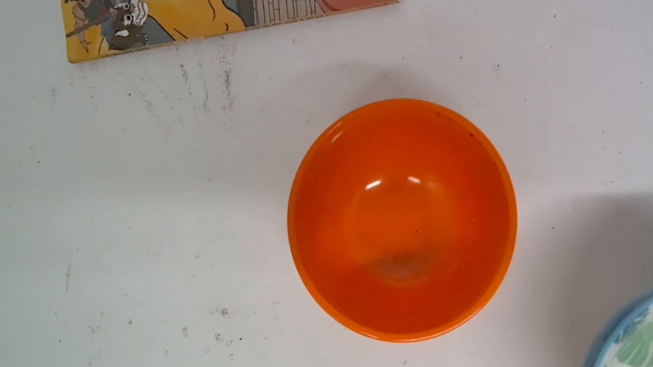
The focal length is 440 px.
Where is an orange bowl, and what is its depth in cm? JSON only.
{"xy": [402, 209], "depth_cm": 25.9}
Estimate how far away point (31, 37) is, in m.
0.309
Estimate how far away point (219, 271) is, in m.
0.277
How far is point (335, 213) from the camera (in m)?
0.248
